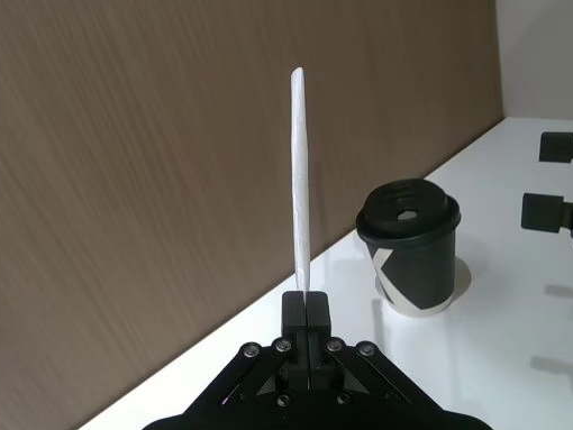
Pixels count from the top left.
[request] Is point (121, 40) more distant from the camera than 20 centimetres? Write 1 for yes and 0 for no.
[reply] 1
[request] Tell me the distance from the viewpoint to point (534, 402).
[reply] 31.0 centimetres
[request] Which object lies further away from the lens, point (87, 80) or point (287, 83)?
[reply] point (287, 83)
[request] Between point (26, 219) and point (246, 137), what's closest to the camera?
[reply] point (26, 219)
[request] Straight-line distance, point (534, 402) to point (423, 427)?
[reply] 25.7 centimetres
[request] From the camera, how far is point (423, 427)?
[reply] 11.0 centimetres
